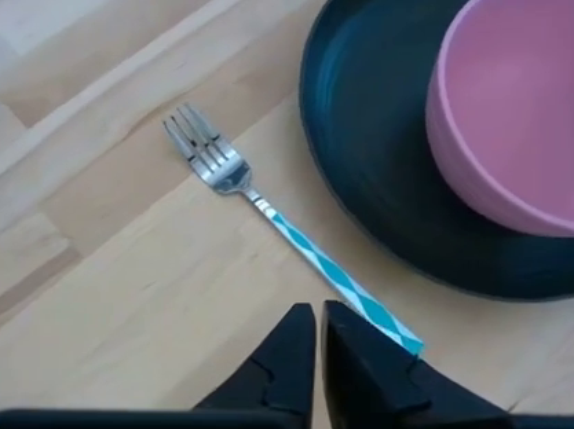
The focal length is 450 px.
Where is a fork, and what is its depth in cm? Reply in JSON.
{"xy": [215, 160], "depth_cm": 28.8}
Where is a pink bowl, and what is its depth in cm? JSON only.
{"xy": [565, 109], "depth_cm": 28.5}
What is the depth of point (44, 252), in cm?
27.1
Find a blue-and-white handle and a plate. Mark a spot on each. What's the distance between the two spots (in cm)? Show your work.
Blue-and-white handle: pixel (332, 275), depth ≈ 27.2 cm
Plate: pixel (377, 30), depth ≈ 30.6 cm
Gap across the image ≈ 17.1 cm
Depth gap = 30.6 − 27.2 = 3.4 cm
Straight-line distance = √(gap across the image² + depth gap²) = √(17.1² + 3.4²) = 17.4 cm
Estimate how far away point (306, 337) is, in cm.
8.4
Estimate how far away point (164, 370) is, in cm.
25.9
